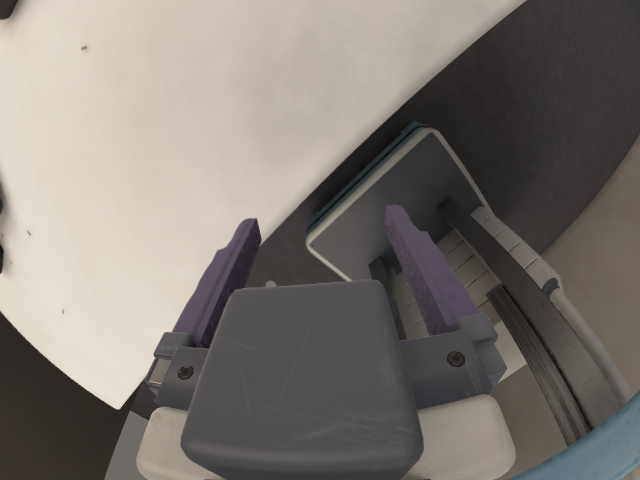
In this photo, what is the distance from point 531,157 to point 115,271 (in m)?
1.42

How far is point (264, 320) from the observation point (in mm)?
43

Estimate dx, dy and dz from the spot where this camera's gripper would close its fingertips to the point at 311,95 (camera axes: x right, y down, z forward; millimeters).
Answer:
(-8, -100, 15)

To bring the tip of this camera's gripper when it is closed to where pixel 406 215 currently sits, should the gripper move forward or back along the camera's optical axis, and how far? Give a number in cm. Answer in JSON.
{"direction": "back", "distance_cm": 2.1}

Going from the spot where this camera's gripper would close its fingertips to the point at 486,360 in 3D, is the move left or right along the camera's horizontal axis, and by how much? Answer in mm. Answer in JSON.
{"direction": "right", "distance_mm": 47}

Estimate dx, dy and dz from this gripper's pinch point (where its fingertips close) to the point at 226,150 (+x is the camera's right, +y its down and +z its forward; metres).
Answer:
(-0.079, -0.064, 0.036)

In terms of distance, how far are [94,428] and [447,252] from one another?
1985 mm

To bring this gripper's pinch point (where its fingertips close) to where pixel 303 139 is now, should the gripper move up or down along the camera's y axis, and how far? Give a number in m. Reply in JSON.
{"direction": "up", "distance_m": 0.069}

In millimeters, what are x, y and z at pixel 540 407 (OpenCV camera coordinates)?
(944, 717, 692)

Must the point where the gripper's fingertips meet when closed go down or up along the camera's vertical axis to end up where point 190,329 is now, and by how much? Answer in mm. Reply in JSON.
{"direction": "down", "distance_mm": 42}

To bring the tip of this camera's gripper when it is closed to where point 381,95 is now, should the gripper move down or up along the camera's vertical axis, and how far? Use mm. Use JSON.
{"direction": "up", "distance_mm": 102}

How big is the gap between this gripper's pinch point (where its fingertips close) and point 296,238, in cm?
93.1

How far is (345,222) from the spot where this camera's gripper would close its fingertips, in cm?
65.0

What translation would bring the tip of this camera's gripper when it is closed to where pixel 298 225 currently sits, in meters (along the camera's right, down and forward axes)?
(-0.088, -0.048, 0.896)

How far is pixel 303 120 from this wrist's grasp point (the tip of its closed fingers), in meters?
0.09

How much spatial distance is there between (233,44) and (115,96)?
0.413 feet

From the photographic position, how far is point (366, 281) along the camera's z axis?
0.05 m

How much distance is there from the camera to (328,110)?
0.621 ft

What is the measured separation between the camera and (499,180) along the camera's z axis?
0.95 meters

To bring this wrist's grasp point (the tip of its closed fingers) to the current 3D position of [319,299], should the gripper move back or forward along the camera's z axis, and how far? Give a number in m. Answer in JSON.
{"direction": "back", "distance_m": 0.122}
